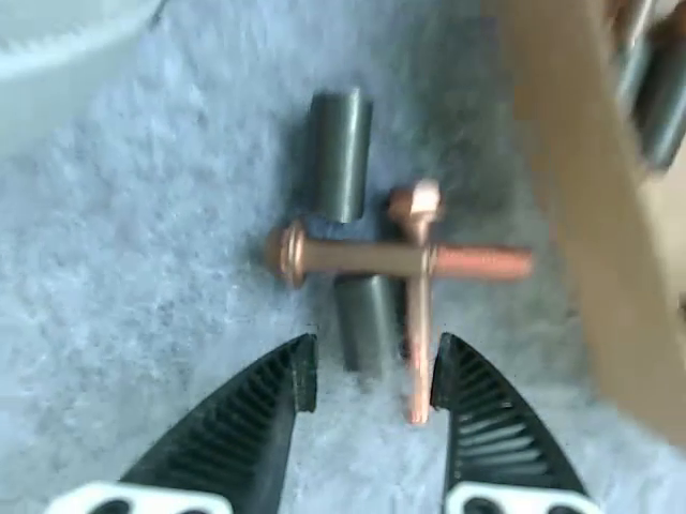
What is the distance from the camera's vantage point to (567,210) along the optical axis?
141mm

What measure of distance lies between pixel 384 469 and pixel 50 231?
0.412 ft

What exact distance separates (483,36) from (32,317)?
0.16 metres

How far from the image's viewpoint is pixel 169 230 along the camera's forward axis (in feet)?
0.47

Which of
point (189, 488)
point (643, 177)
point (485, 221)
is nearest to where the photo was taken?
point (189, 488)

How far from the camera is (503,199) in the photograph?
15.3cm

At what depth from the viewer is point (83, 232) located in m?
0.14

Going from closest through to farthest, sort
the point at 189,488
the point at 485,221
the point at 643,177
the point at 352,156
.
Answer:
the point at 189,488 → the point at 643,177 → the point at 352,156 → the point at 485,221

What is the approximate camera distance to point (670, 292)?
11.0 cm

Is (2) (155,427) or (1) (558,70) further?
(2) (155,427)

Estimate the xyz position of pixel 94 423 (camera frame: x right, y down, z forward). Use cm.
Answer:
(-8.0, 5.1, 14.8)

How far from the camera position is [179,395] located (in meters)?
0.15

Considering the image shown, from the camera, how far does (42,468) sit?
148mm

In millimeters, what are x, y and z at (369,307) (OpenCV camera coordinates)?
(4, 15, 139)

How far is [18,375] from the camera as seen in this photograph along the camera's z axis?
14.4 cm

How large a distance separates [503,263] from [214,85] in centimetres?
9.8

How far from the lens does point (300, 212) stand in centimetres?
14.7

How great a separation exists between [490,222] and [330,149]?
0.188 feet

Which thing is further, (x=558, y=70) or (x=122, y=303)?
(x=122, y=303)

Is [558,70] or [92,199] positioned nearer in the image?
[558,70]

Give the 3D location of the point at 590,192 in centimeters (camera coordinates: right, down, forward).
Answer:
(6.1, -1.7, 12.6)

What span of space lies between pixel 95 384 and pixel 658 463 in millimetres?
190

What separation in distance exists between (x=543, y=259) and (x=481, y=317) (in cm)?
2.8
